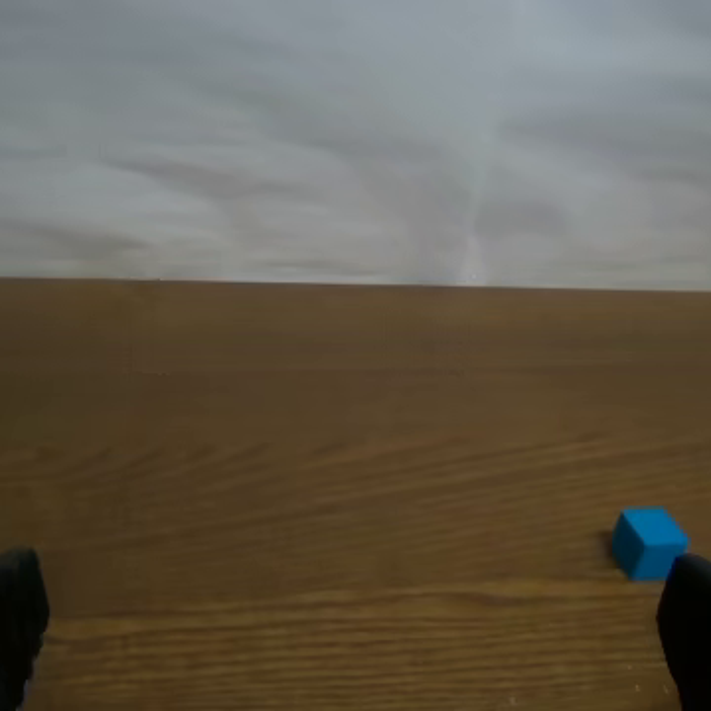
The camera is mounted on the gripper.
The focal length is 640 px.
Measured at the fingertips, my distance to the blue cube near [650, 542] is 28.9 cm.
